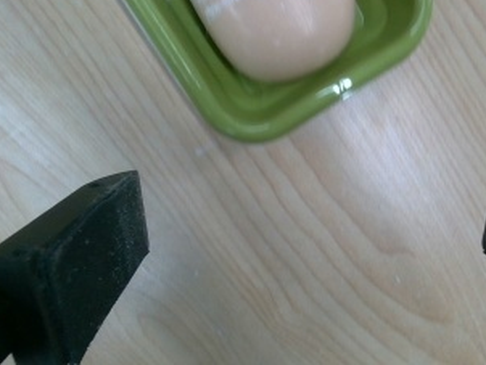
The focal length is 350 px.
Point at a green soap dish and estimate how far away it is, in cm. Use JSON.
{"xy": [251, 110], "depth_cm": 12.9}
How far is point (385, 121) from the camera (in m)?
0.16
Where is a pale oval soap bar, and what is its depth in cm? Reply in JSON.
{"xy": [277, 21], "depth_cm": 11.7}
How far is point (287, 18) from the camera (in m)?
0.12
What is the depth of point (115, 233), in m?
0.07
